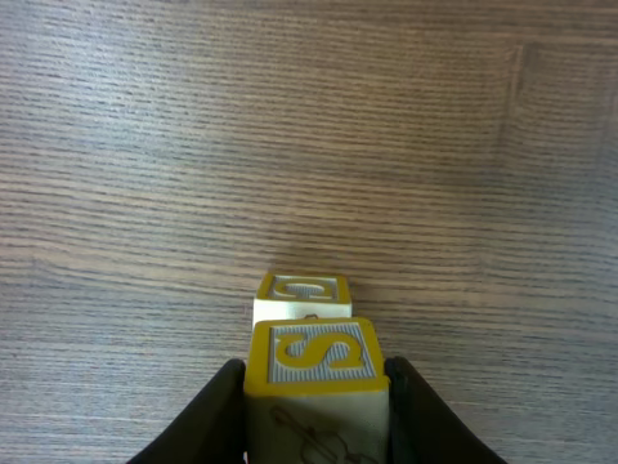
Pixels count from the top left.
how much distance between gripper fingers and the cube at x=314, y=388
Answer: 16 mm
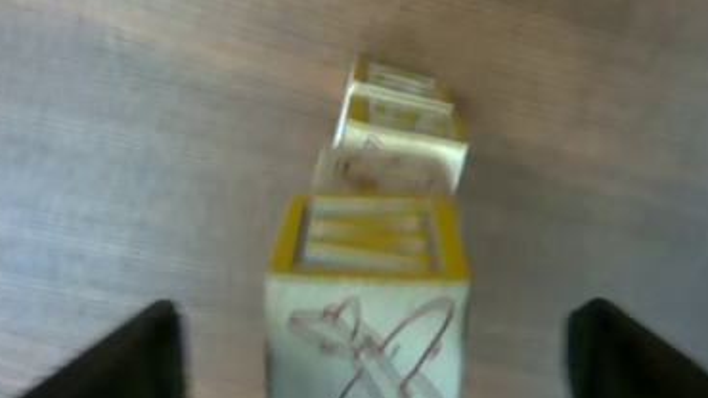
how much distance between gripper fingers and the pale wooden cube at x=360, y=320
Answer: 6 mm
